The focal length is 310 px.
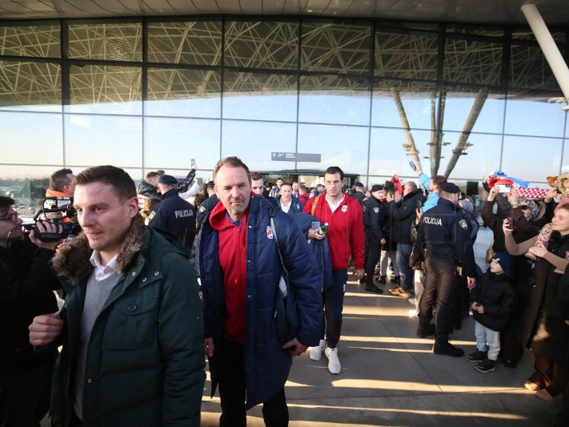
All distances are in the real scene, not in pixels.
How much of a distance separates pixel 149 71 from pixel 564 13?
55.8ft

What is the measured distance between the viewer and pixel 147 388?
56.1 inches

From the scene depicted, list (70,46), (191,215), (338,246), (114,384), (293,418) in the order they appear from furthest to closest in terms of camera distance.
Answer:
1. (70,46)
2. (191,215)
3. (338,246)
4. (293,418)
5. (114,384)

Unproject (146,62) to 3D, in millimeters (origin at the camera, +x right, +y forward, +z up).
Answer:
(-5766, 12875, 6266)

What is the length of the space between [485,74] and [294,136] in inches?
363

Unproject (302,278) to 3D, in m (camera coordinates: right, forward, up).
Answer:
(0.12, 2.18, -0.46)

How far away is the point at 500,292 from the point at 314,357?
239 cm

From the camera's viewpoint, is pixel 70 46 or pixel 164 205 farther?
pixel 70 46

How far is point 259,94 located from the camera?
44.0 feet

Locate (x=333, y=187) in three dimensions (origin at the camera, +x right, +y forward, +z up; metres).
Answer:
(0.61, 3.89, 0.32)

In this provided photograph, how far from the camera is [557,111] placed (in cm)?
1434

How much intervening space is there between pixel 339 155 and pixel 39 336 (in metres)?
13.3

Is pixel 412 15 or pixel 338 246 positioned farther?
pixel 412 15

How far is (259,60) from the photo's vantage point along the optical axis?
13.3 metres

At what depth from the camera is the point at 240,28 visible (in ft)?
43.0

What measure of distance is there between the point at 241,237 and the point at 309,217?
133 centimetres

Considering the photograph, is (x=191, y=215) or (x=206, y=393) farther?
(x=191, y=215)

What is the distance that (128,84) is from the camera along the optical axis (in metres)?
12.9

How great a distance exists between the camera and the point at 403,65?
1383 centimetres

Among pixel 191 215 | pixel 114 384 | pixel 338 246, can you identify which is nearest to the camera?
pixel 114 384

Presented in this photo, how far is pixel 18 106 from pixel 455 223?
52.7 feet

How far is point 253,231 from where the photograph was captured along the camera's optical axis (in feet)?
6.93

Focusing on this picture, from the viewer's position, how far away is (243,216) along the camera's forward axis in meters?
2.24
